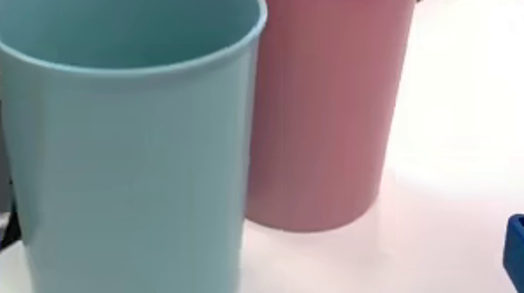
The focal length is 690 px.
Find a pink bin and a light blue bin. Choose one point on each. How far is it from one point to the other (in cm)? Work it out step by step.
Pink bin: pixel (324, 79), depth ≈ 48.6 cm
Light blue bin: pixel (132, 150), depth ≈ 36.0 cm
Offset in the image plane ≈ 11.7 cm
Depth offset = 48.6 - 36.0 = 12.6 cm
Straight-line distance = √(offset in the image plane² + depth offset²) = √(11.7² + 12.6²) = 17.2 cm
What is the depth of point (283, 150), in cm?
52.1
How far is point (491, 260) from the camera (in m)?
0.54
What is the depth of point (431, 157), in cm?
66.1
